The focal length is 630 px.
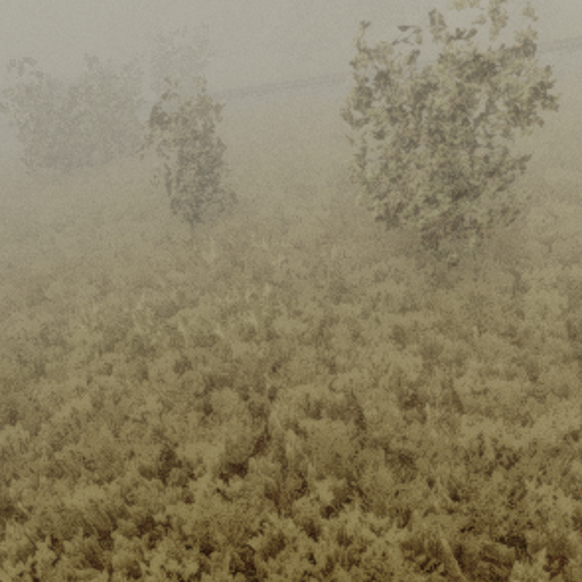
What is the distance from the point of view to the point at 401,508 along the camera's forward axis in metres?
6.38

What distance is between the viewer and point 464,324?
960cm

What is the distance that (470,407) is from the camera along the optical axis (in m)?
8.04

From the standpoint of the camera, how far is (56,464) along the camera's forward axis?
26.3ft

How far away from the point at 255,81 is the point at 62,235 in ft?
99.5

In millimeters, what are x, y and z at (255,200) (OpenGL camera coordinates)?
(-1054, 2288, -17438)

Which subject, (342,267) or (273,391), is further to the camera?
(342,267)

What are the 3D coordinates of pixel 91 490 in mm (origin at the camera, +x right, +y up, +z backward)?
(-2161, -2167, -6420)

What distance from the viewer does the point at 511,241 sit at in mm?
11684

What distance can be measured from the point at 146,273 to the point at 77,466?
5.94 m

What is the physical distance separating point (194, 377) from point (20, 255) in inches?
425

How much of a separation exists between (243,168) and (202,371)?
1279 centimetres

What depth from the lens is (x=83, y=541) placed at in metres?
6.20

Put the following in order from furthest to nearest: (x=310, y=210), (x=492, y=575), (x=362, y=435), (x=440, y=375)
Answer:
(x=310, y=210) → (x=440, y=375) → (x=362, y=435) → (x=492, y=575)

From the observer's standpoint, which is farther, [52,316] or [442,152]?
[52,316]

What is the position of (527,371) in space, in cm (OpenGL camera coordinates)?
(294, -111, -885)

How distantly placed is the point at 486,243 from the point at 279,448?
6241 millimetres

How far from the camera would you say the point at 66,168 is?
26567 millimetres

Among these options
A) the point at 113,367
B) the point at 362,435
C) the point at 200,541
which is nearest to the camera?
the point at 200,541

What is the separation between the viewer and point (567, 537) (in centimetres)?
586

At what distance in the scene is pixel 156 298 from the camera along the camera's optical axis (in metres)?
11.9

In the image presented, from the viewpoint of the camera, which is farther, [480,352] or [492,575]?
[480,352]

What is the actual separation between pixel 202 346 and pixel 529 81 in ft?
19.6
